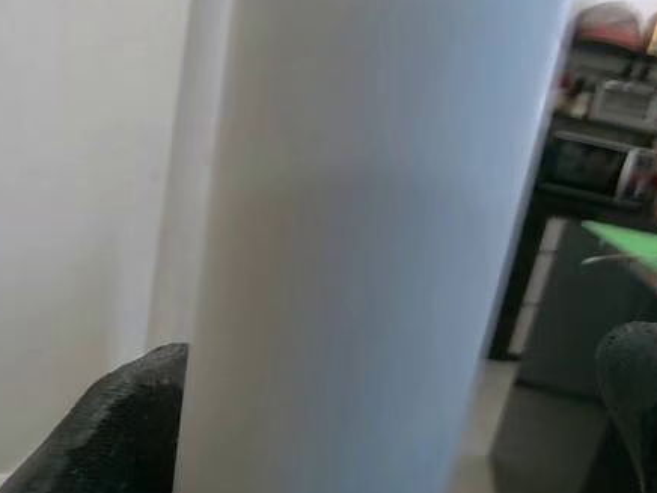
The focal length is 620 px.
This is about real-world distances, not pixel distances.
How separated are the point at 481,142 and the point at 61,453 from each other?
0.05 metres

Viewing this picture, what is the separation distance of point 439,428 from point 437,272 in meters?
0.01

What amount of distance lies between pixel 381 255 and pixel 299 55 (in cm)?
1.8

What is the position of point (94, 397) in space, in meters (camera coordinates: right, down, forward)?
(-0.027, 0.017, 0.071)

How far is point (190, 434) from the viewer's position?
6.2 centimetres

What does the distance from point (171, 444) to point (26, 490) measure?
0.01 meters

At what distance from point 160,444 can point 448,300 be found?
0.04 m

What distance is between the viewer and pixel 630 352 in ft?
0.28

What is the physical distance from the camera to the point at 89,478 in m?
0.06

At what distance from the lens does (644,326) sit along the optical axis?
91 mm

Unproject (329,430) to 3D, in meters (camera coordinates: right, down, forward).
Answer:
(0.000, 0.017, 0.055)

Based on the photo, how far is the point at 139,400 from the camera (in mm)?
70

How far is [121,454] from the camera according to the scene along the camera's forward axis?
0.214 feet

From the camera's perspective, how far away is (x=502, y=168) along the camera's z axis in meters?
0.05

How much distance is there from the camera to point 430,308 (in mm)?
55

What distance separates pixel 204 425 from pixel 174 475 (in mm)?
13

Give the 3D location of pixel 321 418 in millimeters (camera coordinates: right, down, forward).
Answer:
(-1, 16, 55)

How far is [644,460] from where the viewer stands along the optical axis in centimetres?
7.7
